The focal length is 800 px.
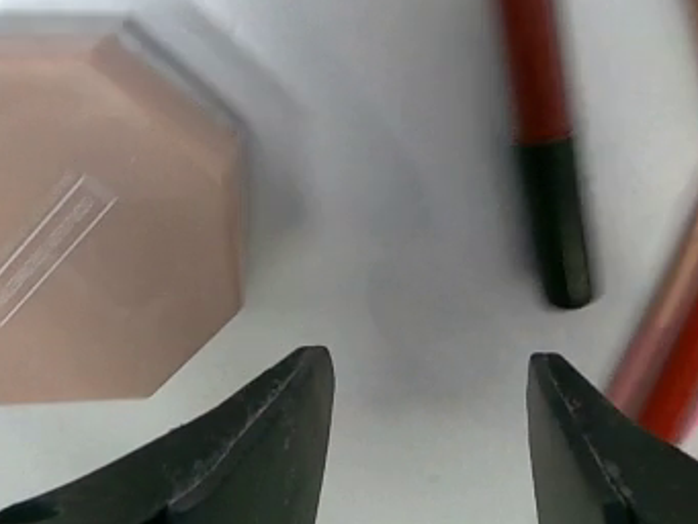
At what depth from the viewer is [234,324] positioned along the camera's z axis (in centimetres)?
17.5

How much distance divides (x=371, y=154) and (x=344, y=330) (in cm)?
4.1

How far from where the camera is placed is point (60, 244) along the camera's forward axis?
0.136 m

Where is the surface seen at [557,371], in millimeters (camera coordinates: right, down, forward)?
(33, 17, 124)

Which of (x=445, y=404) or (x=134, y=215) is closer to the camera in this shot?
(x=134, y=215)

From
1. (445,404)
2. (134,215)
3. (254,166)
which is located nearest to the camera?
(134,215)

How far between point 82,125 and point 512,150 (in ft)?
0.259

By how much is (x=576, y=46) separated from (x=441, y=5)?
0.089 feet

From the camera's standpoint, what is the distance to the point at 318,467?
144 mm

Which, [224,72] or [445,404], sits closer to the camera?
[224,72]

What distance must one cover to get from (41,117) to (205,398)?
7.9 cm

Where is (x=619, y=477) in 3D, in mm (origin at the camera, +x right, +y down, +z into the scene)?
(29, 23, 82)

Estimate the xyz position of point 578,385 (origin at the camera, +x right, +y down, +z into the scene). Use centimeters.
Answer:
(3.4, 1.9, 11.6)

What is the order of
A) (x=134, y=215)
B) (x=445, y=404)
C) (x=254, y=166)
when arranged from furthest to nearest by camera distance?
(x=445, y=404), (x=254, y=166), (x=134, y=215)

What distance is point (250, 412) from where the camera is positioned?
0.110 m

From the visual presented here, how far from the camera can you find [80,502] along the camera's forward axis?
0.081m

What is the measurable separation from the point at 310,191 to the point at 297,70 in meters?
0.024

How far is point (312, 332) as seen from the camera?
17.7 centimetres

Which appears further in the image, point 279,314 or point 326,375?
point 279,314

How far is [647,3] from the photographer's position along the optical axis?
0.144 metres

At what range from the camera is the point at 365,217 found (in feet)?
0.540

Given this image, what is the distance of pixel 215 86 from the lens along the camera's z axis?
0.498 ft

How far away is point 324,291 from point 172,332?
0.126 ft
